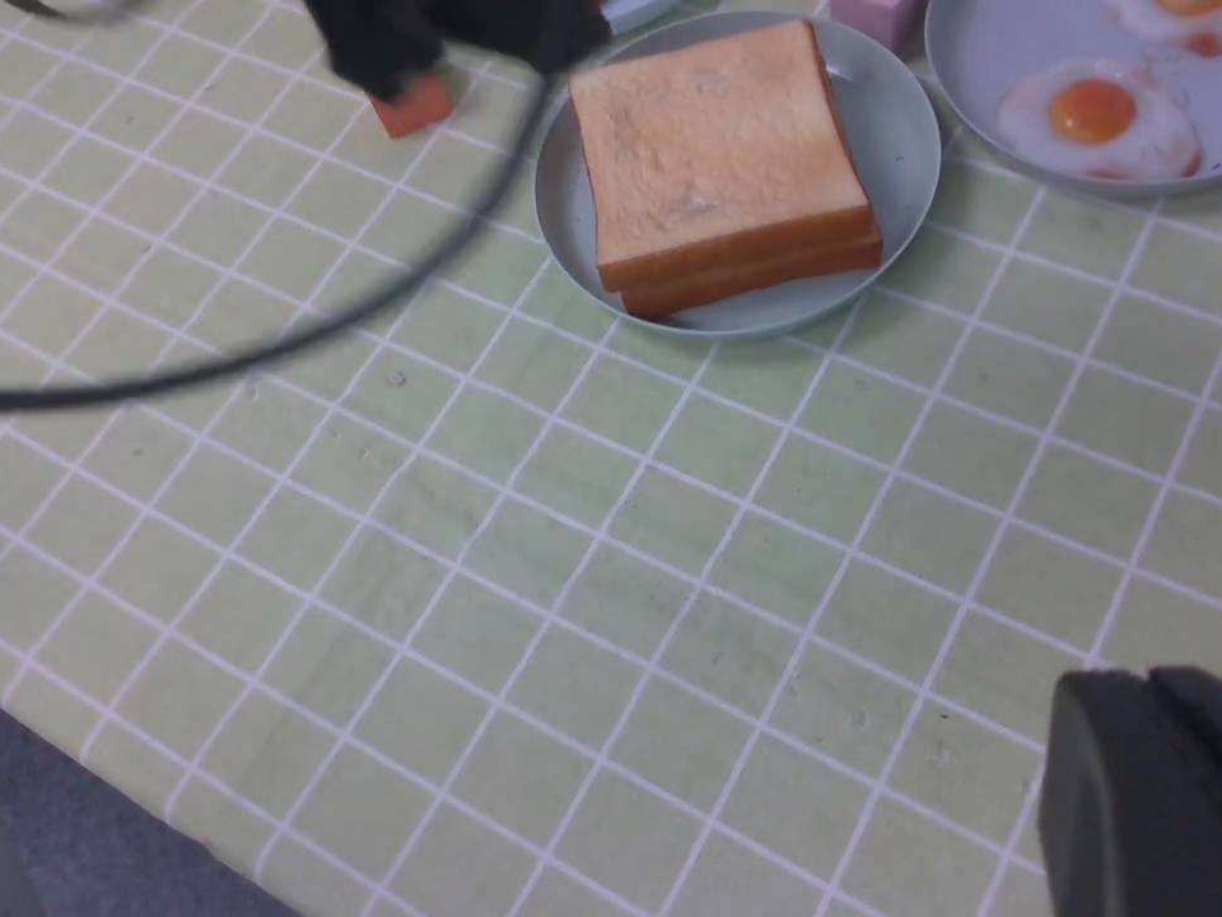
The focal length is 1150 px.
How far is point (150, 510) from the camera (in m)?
0.520
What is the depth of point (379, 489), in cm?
50.6
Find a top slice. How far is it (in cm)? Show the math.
Position in the image: (714, 148)
Edges: (591, 185), (839, 126)
Size in pixels = sqrt((839 - 591)^2 + (185 - 126)^2) = 255 px
Real size ≈ 11.0 cm
Distance = focal length * real size / size in pixels = 1150 * 11.0 / 255 = 49.6 cm
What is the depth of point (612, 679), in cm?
45.2
